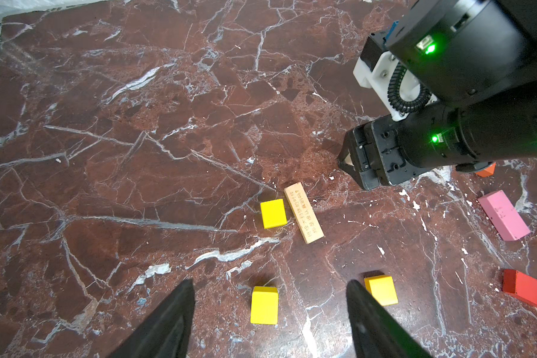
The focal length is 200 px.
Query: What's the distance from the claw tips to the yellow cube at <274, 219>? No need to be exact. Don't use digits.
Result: Sixteen centimetres
